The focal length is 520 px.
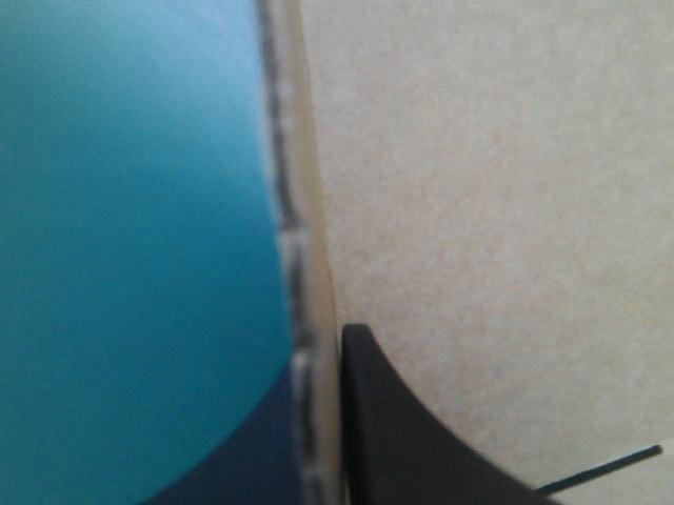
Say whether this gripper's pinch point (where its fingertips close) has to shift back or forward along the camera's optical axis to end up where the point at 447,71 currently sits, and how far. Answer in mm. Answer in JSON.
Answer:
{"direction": "forward", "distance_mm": 94}

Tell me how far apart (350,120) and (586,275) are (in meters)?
0.115

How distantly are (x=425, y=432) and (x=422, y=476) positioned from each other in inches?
0.46

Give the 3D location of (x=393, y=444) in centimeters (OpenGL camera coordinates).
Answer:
(0.8, -3.0, -7.1)

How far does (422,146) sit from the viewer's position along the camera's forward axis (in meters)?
0.219

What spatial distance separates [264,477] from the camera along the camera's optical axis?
0.207 ft

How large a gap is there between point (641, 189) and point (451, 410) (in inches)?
4.72

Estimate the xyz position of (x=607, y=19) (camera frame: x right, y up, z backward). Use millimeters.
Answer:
(106, 80, -204)

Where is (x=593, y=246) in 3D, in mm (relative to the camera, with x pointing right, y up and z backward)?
(104, -8, -210)

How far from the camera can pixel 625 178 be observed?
0.680 feet

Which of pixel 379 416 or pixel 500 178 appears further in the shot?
pixel 500 178

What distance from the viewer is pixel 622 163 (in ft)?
0.679

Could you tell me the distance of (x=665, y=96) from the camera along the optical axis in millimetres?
204

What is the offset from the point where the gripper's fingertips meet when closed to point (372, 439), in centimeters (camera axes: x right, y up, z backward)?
(0.4, 0.2, 4.7)

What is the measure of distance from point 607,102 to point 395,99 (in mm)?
82

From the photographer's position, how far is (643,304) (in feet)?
0.688

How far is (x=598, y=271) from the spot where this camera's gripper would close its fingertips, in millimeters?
140

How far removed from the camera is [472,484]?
6.1 cm

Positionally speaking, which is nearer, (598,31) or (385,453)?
(385,453)

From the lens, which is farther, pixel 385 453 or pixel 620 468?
pixel 620 468

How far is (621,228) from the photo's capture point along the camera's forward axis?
20.9 cm

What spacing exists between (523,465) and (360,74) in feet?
0.596

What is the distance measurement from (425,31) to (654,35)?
0.087m

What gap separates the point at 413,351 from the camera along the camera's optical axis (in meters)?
0.228

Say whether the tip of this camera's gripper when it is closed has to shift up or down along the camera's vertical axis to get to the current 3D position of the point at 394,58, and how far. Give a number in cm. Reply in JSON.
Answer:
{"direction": "up", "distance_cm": 10.1}
